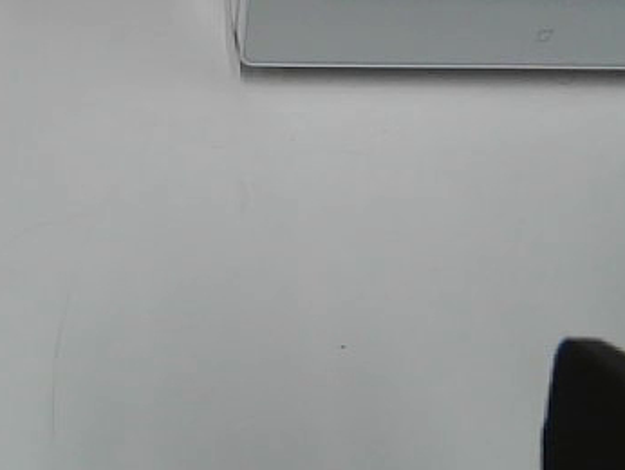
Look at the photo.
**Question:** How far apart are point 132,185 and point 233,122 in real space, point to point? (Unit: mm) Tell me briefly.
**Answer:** Roughly 76 millimetres in a straight line.

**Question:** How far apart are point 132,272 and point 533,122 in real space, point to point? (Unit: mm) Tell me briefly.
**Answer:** Roughly 254 millimetres in a straight line.

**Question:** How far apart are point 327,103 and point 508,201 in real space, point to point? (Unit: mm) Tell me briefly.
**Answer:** Roughly 117 millimetres in a straight line.

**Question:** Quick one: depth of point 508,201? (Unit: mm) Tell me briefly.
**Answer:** Maybe 494 millimetres.

